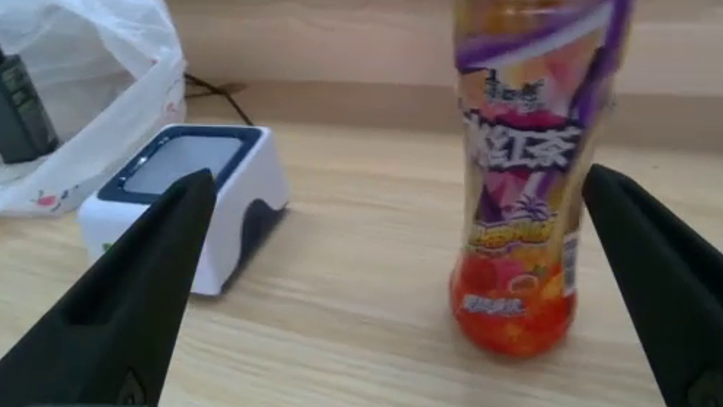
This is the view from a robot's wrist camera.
* **true distance the spot at pixel <378, 246> to the spot at pixel <636, 406>:** 173 mm.
* **estimated depth of the spot at pixel <636, 406>:** 218 mm.
* **Euclidean the spot at pixel <406, 282>–the spot at pixel <181, 289>:** 210 mm.
* **the spot at pixel <181, 289> camera range:** 101 mm.
* **depth reading for the spot at pixel <666, 121>:** 432 mm.
